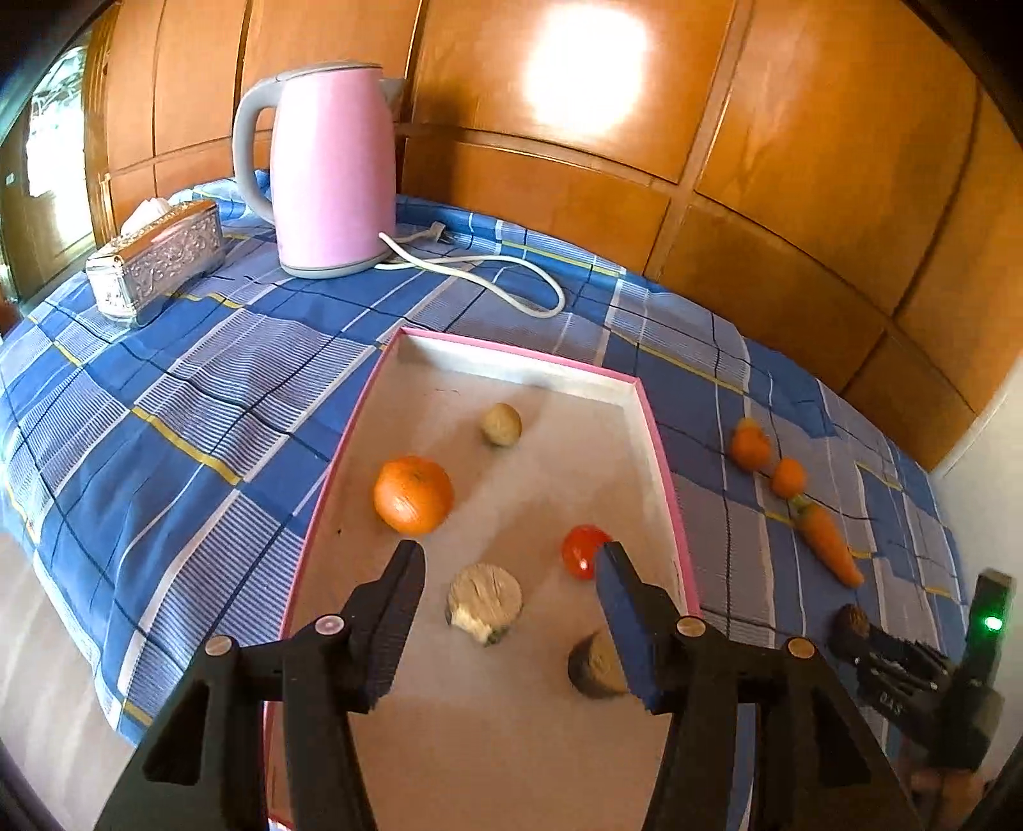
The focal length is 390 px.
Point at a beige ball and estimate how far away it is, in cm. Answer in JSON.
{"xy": [500, 424], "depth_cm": 24.0}
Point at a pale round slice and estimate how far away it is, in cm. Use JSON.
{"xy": [484, 601], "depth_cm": 16.0}
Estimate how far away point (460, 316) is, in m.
0.354
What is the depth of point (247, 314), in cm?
30.8
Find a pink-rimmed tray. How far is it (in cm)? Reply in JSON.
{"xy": [659, 461], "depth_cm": 24.1}
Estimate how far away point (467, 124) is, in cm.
38.6
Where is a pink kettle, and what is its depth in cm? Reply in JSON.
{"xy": [330, 173], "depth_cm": 28.9}
